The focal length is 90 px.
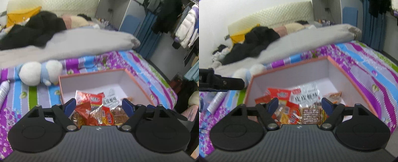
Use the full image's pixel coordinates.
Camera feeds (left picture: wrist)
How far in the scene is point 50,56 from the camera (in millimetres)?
490

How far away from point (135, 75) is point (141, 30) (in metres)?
2.057

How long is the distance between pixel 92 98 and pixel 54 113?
0.940 feet

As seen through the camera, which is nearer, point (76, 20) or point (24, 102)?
point (24, 102)

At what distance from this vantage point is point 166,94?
23.76 inches

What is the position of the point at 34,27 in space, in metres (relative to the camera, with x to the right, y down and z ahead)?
(-0.542, -0.421, 0.546)

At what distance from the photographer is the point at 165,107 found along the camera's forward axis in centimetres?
50.0

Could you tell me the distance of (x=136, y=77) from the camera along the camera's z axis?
0.621 metres

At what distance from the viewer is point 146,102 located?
1.258 feet

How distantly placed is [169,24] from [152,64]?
54.85 inches

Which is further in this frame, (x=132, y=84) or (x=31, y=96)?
(x=132, y=84)

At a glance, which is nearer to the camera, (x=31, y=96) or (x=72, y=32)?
(x=31, y=96)

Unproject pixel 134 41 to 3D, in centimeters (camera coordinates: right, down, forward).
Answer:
(42.0, -43.2, 99.6)

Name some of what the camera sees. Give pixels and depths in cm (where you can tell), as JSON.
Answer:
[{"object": "spray can", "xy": [4, 89]}, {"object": "open pink-rimmed box", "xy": [130, 86], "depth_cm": 46.5}, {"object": "red-and-yellow pack", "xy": [109, 116], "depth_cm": 33.5}, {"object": "grey quilt", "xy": [74, 43], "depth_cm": 63.8}, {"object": "dark red pack", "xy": [85, 110], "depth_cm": 29.3}]

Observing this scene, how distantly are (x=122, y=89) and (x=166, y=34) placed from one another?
216.1 cm

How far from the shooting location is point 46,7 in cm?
106.8

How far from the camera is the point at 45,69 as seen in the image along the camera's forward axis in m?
0.370

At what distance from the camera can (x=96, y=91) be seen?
477 millimetres
